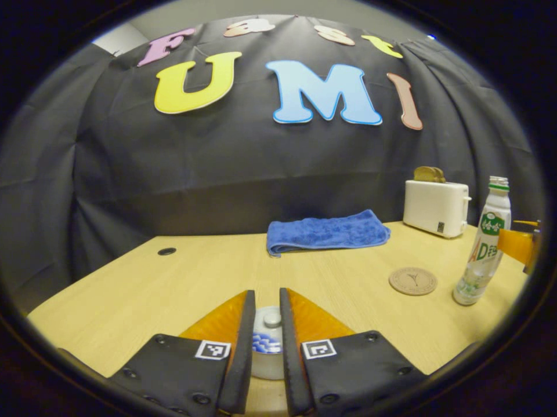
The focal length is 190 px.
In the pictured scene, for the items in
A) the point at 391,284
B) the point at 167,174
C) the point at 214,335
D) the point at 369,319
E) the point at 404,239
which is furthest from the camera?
the point at 167,174

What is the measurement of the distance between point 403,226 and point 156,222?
0.93 meters

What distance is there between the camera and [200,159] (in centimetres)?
55.5

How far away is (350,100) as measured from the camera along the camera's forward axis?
1.765ft

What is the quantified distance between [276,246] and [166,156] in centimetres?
51.3

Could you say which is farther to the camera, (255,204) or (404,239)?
(255,204)

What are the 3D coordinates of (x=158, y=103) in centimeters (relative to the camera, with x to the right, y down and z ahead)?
(-45.5, -47.4, 49.1)

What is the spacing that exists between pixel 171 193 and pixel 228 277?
417 millimetres

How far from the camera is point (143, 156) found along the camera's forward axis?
519 millimetres

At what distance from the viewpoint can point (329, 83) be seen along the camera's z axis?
1.737ft

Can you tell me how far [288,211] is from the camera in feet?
2.02

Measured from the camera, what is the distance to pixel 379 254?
0.39 meters

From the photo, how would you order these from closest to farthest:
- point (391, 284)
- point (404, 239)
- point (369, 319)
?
point (369, 319), point (391, 284), point (404, 239)

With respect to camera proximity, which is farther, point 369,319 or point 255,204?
point 255,204

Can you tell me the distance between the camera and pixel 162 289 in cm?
27.5

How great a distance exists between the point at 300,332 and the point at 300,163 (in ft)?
1.83

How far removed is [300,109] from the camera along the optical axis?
0.55 meters

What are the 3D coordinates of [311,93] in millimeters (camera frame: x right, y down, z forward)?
(132, -474, 539)

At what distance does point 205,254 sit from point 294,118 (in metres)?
0.56

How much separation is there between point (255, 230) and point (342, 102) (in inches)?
24.59

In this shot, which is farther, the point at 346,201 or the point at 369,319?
the point at 346,201

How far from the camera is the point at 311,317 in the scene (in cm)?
8.9

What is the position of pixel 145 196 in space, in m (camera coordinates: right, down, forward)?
(-0.493, -0.053, 0.552)
